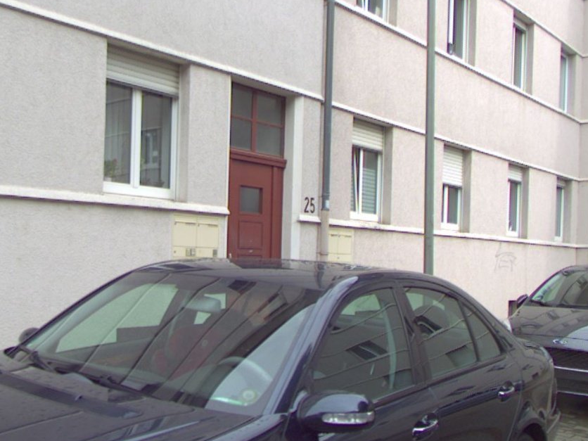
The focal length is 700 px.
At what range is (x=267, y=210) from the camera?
9209 millimetres

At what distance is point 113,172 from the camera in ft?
23.9

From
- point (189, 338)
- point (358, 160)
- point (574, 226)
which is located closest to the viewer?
point (189, 338)

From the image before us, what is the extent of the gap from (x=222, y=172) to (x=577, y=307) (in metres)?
4.00

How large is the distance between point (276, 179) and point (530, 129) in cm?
890

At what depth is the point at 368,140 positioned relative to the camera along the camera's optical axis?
11.3m

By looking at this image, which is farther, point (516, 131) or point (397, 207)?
point (516, 131)

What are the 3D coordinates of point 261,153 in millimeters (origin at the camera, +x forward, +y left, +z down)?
(9012, 429, -812)

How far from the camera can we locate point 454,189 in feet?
46.7

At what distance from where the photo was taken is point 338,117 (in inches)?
405

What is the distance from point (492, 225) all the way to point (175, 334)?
38.1 ft

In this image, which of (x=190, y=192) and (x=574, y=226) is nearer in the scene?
(x=190, y=192)

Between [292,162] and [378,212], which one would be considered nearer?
[292,162]

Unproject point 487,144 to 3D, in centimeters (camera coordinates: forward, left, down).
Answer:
(1448, -355, -136)

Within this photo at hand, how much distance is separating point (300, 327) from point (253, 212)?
4.33 meters

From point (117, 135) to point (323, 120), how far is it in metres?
3.30

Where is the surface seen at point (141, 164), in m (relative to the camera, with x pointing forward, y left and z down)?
(7.79, 1.73, -0.62)

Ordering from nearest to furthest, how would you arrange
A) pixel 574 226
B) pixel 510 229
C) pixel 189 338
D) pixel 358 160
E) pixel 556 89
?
pixel 189 338 < pixel 358 160 < pixel 510 229 < pixel 556 89 < pixel 574 226

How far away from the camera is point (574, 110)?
1916 centimetres

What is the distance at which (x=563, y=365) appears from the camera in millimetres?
7437

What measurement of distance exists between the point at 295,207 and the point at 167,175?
2.04m

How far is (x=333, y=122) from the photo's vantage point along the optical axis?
10.2 m

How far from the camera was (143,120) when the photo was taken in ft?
26.3
